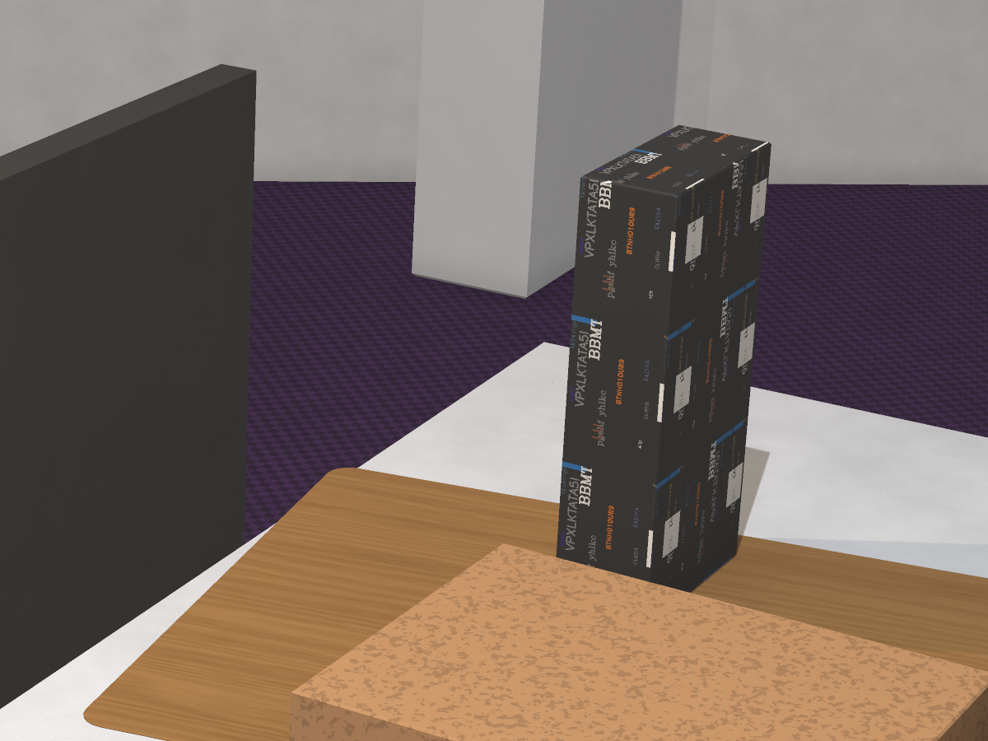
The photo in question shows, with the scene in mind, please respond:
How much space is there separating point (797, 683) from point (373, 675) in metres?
0.142

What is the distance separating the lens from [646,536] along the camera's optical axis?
4.002 ft

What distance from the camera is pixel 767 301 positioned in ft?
12.540

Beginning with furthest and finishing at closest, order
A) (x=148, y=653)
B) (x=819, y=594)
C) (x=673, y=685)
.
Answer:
(x=819, y=594)
(x=148, y=653)
(x=673, y=685)

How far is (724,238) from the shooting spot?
1.220 metres

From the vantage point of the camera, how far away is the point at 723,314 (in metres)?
1.235

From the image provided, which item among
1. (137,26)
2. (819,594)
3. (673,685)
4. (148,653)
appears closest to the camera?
(673,685)

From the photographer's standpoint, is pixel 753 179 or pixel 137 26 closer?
pixel 753 179

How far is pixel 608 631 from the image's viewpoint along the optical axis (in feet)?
3.640

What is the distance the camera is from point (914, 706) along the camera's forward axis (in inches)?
42.01

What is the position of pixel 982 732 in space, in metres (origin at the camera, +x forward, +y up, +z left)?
(1.092, -0.123, -0.166)

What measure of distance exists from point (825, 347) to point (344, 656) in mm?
2640

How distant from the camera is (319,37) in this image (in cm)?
410.8

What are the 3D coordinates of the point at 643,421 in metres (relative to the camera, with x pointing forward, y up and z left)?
(1.206, -0.019, -0.056)

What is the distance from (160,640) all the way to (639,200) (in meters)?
0.243

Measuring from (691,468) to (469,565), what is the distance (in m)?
0.104

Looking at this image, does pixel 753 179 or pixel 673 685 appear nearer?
pixel 673 685

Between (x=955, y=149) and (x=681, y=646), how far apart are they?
3.262 meters

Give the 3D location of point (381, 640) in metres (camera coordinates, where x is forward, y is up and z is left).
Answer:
(1.094, -0.092, 0.038)

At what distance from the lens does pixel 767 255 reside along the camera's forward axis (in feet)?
13.077

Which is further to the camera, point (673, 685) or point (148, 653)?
point (148, 653)

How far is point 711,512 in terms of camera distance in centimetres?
126.9

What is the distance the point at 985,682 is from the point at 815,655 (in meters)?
0.058
